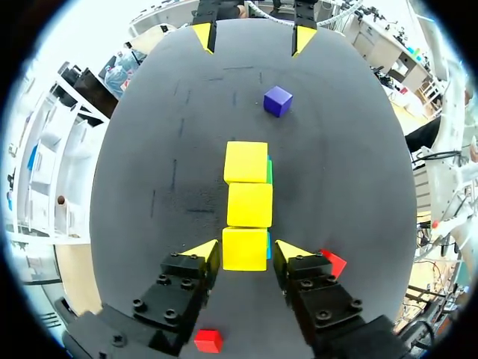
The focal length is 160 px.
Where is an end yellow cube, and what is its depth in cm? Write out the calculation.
Location: (244, 262)
Endpoints: (222, 249), (267, 249)
Apparent span = 267 - 222 = 45 px
Actual span: about 3.3 cm
Distance from the camera = focal length * actual span / apparent span = 160 * 3.3 / 45 = 11.7 cm
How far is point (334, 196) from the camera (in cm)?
19.2
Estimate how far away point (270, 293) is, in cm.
16.8
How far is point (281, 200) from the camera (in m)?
0.19
